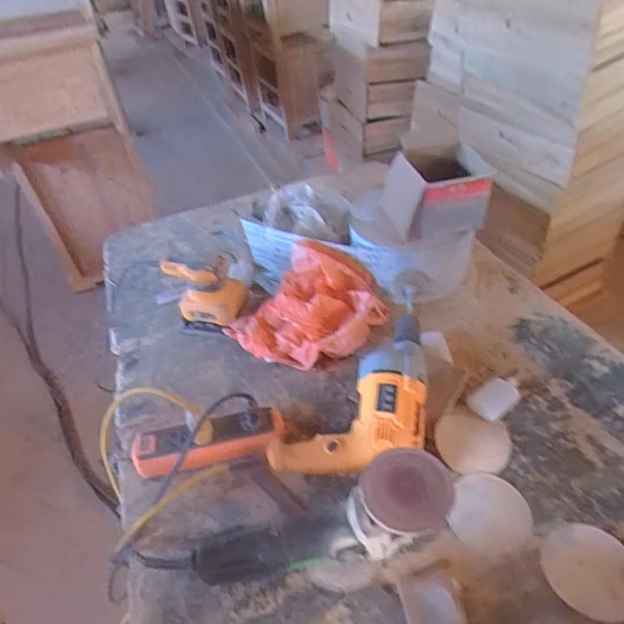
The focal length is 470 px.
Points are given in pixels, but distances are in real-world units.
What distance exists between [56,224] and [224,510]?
1.695 metres

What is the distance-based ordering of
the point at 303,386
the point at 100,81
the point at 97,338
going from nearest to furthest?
the point at 303,386
the point at 100,81
the point at 97,338

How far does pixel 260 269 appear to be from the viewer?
95.2 centimetres

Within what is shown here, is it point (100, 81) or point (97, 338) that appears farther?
point (97, 338)

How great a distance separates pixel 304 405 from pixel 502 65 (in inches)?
42.74

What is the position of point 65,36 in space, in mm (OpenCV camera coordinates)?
(-646, -724, 1224)

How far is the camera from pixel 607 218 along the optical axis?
54.31 inches

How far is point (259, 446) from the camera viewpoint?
63.2 cm

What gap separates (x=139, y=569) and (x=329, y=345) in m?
0.381

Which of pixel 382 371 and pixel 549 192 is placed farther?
pixel 549 192

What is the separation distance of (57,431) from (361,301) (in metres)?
1.189

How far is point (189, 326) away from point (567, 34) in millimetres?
1082

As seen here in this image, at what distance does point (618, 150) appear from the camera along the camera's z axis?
1187 mm

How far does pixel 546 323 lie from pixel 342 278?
0.343m

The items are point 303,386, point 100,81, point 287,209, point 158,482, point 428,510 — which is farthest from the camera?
point 100,81

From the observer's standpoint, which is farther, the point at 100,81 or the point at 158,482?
the point at 100,81

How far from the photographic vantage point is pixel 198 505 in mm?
607

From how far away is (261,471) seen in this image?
0.626 metres

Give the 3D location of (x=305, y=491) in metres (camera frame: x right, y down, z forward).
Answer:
(-0.009, 0.234, 0.611)

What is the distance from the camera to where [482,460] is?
1.994ft

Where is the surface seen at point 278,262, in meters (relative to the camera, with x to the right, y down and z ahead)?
(-0.067, -0.097, 0.918)

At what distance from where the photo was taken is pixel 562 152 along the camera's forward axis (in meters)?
1.094

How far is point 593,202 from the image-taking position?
129.1cm
